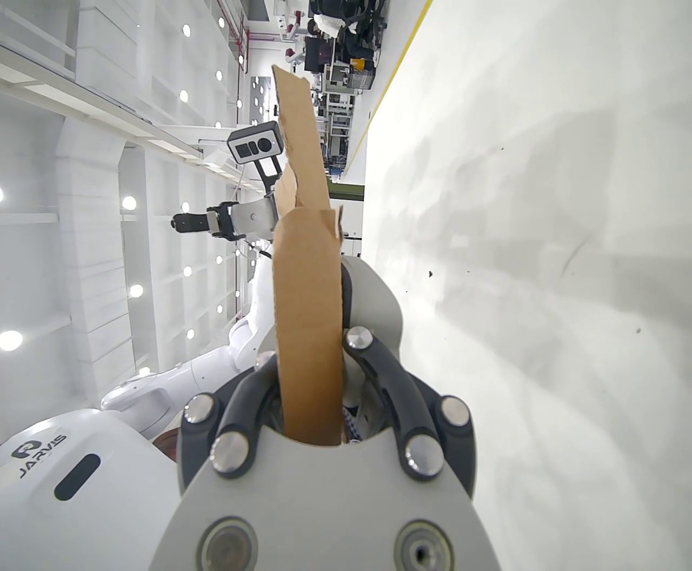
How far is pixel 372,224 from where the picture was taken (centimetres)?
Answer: 60.5 centimeters
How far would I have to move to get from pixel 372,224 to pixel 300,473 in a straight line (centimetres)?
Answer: 57.9 centimeters
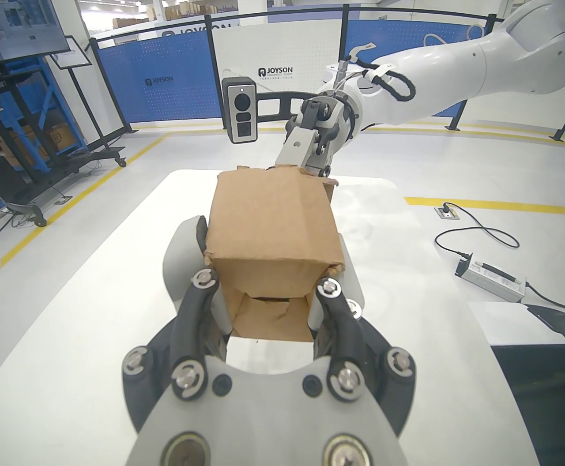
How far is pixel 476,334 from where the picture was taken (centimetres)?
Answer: 24.7 centimeters
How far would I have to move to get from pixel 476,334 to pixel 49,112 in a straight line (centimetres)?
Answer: 333.7 centimeters
